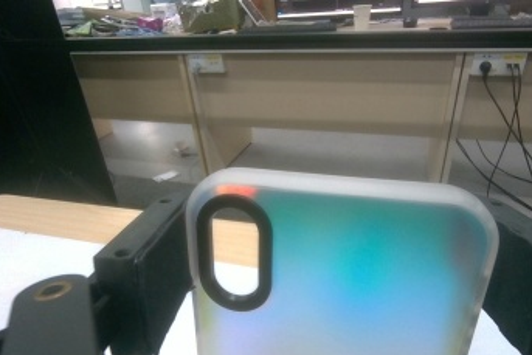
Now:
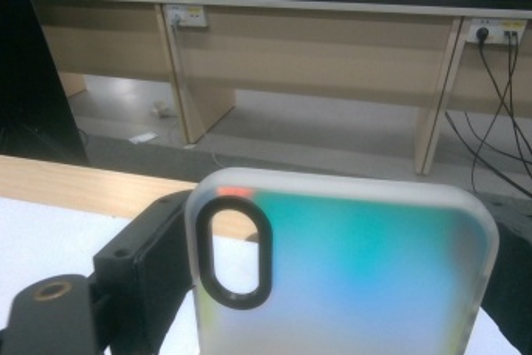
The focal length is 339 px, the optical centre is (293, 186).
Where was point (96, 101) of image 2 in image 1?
[122, 143]
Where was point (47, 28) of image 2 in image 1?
[83, 80]
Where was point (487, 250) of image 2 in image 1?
on the gripper
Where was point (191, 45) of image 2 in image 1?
[211, 89]
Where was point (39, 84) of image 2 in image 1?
[75, 131]
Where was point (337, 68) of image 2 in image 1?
[348, 105]
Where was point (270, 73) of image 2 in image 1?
[285, 111]
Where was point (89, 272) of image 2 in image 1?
hidden
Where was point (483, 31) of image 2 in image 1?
[485, 65]
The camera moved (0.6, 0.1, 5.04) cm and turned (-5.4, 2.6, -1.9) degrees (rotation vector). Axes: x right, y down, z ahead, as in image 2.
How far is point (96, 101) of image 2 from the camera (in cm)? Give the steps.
Match in image 1: (122, 143)
Lens distortion: small
Corrected for the turn = (122, 143) rotated by (5.4, -2.6, 1.9) degrees = (101, 102)
Disparity in x = 101 - 96 = 5 px, too small to triangulate
Estimated depth ≈ 228.3 cm
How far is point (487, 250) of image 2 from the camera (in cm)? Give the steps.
Match in image 1: it moves with the camera, so can't triangulate
Estimated depth ≈ 7.4 cm
